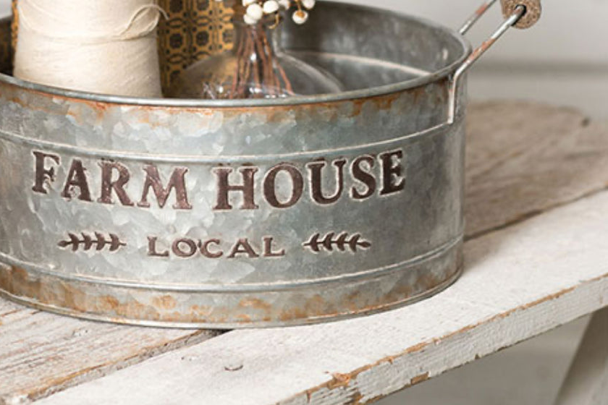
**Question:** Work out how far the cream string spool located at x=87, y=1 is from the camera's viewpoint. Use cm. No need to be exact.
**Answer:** Roughly 118 cm

